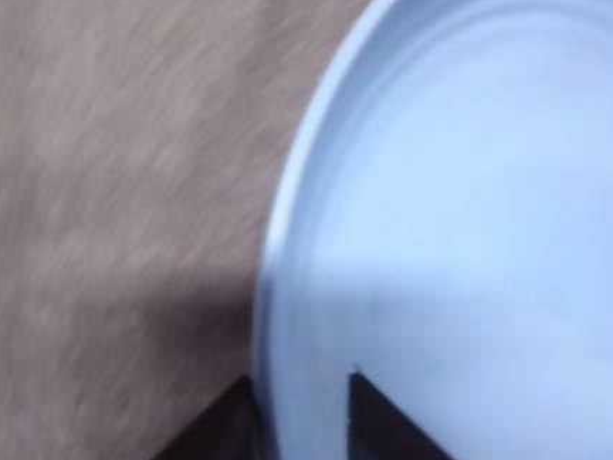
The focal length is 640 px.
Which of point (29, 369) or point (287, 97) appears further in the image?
point (287, 97)

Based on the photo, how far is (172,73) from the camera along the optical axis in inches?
5.69

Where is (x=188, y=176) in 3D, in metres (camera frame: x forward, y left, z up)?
(0.147, 0.027, 0.012)

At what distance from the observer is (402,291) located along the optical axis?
0.138 metres

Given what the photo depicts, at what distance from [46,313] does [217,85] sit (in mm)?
63

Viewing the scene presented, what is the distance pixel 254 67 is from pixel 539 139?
0.069 metres

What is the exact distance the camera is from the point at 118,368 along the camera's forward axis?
14.3 centimetres

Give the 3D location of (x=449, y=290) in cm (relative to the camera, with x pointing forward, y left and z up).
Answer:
(14.3, -3.2, -1.3)

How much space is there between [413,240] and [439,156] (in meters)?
0.020

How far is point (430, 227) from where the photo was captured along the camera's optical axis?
141 millimetres

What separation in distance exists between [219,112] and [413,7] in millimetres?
49

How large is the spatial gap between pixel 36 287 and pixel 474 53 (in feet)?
0.355

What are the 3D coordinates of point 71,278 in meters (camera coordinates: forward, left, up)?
(0.138, 0.051, -0.011)

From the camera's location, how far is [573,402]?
0.504 feet

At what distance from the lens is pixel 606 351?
0.158 meters

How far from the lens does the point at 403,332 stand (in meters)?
0.138

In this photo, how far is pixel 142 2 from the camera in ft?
0.463

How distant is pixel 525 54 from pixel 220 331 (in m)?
0.096

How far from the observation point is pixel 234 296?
0.500ft
